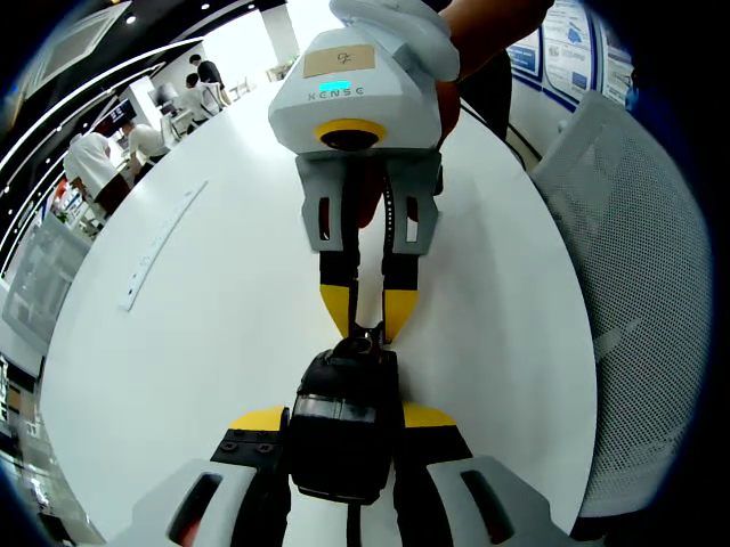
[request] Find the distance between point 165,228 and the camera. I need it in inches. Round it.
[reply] 14 in.
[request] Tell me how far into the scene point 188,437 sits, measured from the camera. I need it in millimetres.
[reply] 154 mm.
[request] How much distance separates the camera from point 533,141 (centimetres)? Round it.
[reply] 119 cm.
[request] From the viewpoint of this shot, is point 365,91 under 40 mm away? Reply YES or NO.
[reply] NO.
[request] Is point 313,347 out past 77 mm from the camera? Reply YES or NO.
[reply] YES.
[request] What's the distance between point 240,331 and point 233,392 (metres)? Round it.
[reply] 0.06 m.
